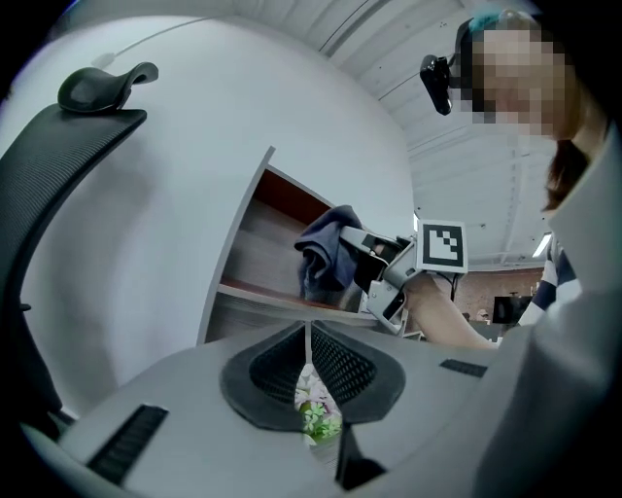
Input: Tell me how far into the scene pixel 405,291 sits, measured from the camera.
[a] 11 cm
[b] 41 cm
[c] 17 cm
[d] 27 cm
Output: c
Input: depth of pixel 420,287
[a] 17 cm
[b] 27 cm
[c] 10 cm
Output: a
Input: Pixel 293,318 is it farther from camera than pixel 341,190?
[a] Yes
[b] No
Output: b
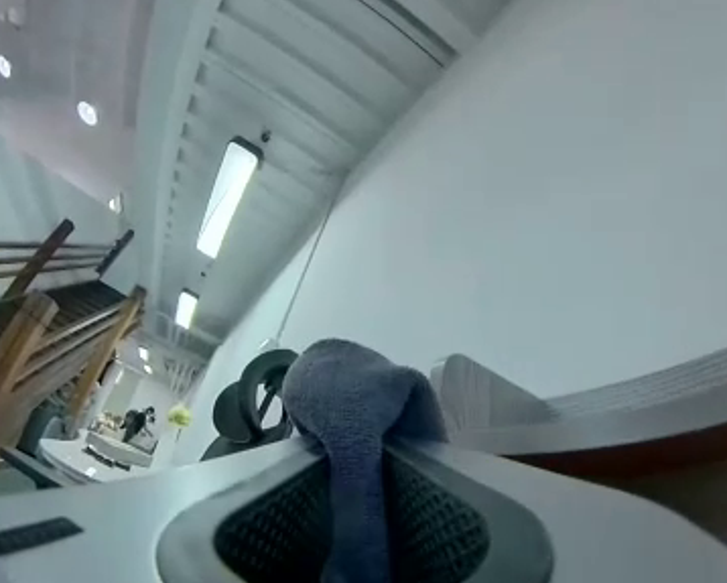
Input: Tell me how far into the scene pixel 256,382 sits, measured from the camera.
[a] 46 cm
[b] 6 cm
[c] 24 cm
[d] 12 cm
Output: a
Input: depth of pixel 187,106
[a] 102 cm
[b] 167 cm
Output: b
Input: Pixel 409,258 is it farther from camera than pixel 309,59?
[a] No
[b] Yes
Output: a
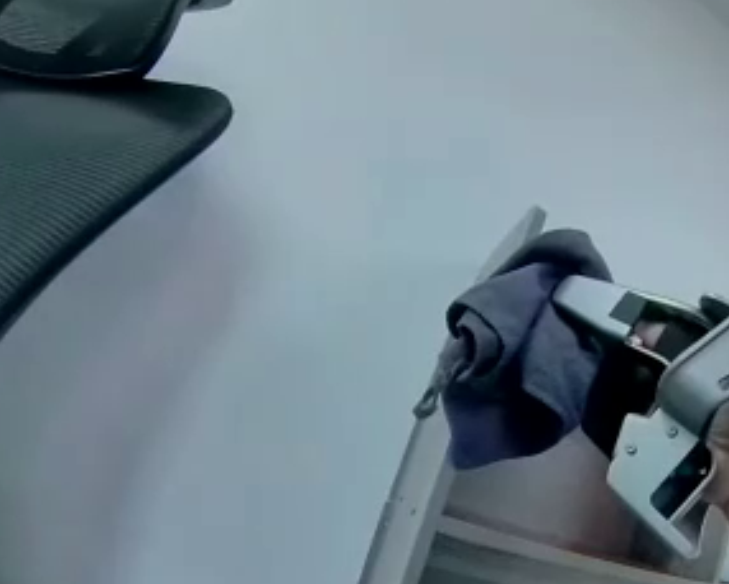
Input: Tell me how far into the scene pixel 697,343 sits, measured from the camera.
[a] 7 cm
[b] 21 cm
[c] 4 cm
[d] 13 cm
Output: d
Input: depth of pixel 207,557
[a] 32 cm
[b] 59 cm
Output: a
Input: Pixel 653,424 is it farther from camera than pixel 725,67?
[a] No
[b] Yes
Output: a
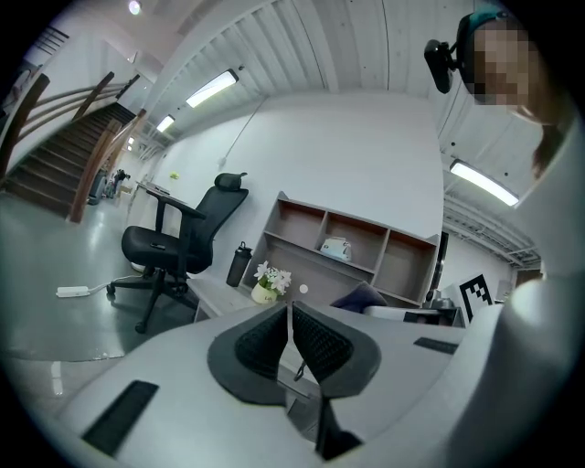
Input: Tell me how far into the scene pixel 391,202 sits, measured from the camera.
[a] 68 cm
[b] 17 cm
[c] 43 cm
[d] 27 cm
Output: a
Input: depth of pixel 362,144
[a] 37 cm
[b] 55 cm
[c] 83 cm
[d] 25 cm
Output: c
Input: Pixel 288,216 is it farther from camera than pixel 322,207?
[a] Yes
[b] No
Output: a
